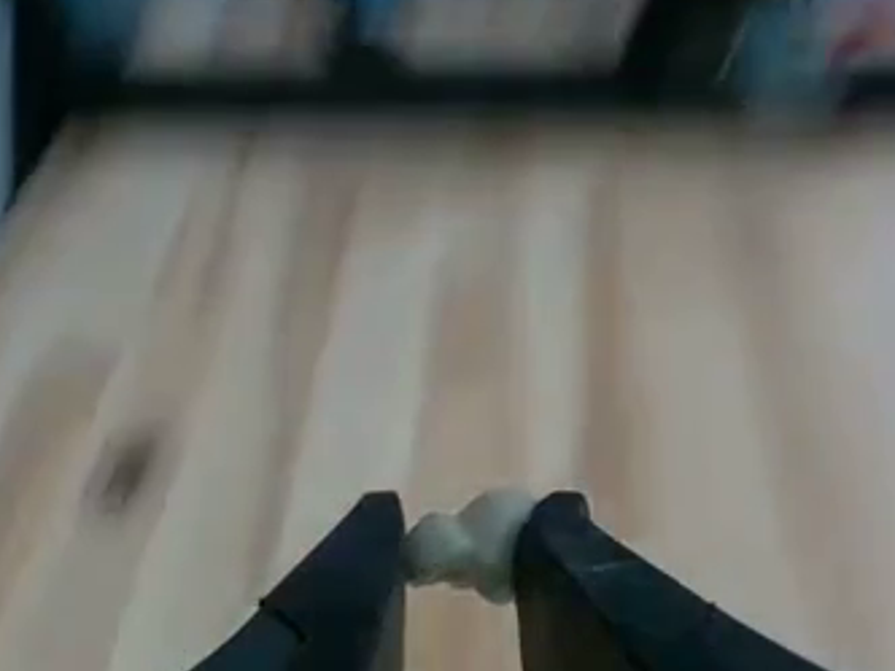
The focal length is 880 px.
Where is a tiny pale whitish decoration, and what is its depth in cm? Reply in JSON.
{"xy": [465, 542], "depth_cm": 10.5}
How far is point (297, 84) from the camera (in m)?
0.51
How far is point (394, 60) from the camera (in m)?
0.51
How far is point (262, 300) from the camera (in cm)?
40.3
